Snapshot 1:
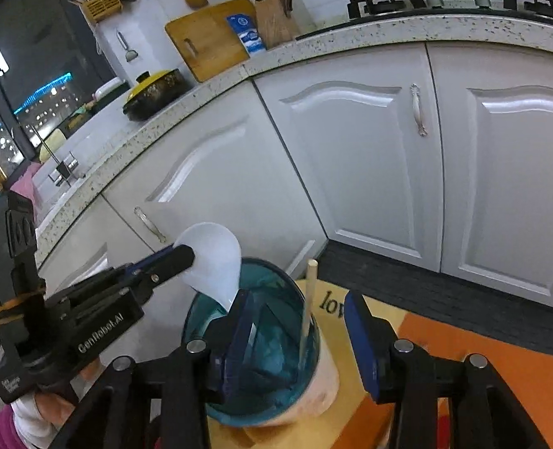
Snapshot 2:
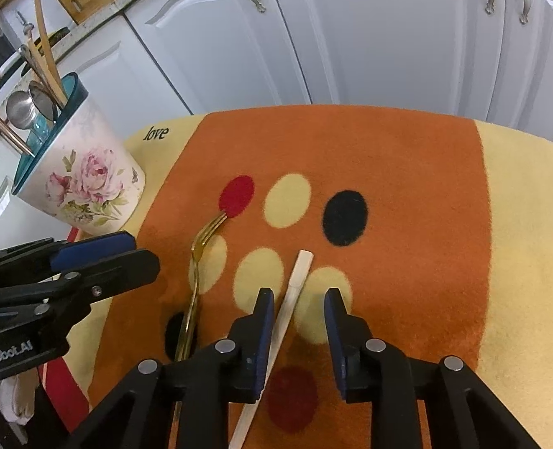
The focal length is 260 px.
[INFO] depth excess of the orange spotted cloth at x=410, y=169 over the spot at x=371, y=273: 2.0 cm
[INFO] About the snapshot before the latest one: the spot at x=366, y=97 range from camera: 45.1 cm
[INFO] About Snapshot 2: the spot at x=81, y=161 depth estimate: 16.0 cm
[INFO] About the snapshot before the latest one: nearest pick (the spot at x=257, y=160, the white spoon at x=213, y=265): the white spoon at x=213, y=265
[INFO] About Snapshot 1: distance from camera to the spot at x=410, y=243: 69.1 cm
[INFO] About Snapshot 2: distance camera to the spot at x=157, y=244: 19.1 cm
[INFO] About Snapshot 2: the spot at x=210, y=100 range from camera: 74.0 cm
